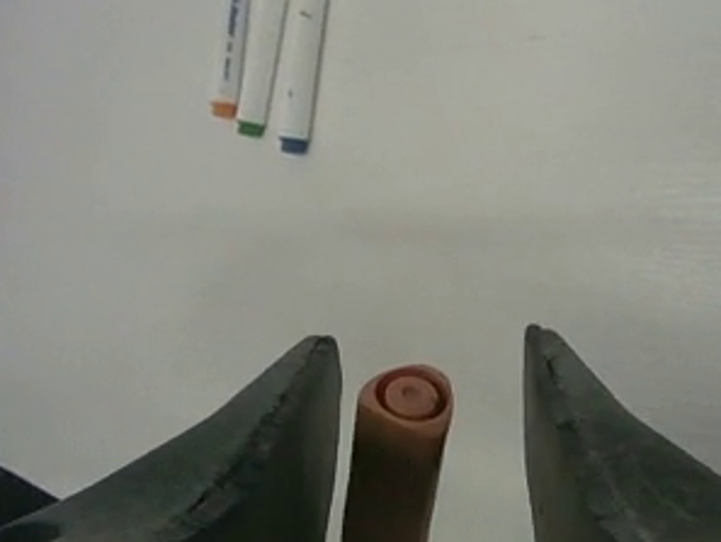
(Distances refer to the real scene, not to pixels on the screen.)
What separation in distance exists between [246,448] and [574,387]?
40 mm

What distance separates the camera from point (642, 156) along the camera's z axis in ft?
0.979

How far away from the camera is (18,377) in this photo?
26.42 inches

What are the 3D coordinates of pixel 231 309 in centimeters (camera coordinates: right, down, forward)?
(-6.2, 1.8, 47.7)

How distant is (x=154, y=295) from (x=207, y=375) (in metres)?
0.071

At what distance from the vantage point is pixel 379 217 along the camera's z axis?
39.6 cm

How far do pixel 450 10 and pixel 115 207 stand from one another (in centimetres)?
28.1

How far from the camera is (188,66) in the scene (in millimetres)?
527

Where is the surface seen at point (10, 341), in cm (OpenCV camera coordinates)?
(-23.8, 4.8, 68.8)

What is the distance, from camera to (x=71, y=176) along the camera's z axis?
2.073 feet

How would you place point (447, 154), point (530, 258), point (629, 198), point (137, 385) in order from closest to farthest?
point (629, 198), point (530, 258), point (447, 154), point (137, 385)

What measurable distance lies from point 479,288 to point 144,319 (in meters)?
0.252

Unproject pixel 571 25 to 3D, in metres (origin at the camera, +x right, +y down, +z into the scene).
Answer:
(0.073, -0.085, 0.325)

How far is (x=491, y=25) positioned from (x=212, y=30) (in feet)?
0.670

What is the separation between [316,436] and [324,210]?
0.306 m

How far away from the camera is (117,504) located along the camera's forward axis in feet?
0.286

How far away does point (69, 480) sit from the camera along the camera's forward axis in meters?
0.599

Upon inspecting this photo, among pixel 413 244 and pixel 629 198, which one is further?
pixel 413 244

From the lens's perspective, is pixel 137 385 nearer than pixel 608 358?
No

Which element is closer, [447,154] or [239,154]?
[447,154]

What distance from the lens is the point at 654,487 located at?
8.4cm

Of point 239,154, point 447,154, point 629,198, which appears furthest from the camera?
point 239,154

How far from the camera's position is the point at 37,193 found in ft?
2.204
